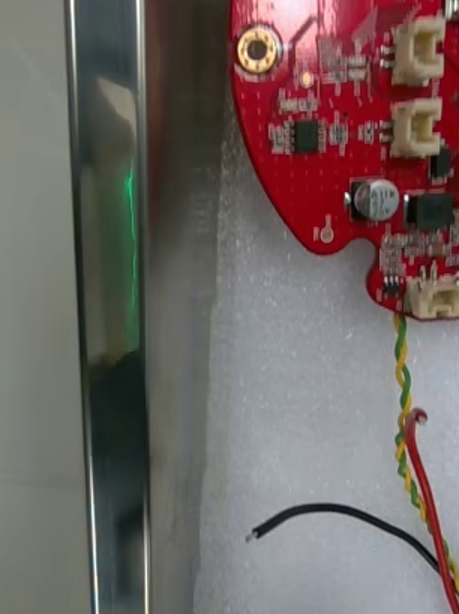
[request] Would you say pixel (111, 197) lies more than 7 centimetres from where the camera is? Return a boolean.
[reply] True
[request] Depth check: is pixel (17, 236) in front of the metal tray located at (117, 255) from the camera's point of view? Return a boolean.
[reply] False
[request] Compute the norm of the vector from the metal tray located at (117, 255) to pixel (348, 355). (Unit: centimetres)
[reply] It comes to 5.2 centimetres.
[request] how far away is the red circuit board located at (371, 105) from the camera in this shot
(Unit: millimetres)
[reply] It's roughly 98 millimetres from the lens.
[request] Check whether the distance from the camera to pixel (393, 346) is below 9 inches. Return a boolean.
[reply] True
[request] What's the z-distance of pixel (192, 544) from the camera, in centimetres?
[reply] Estimated at 13.2 centimetres.
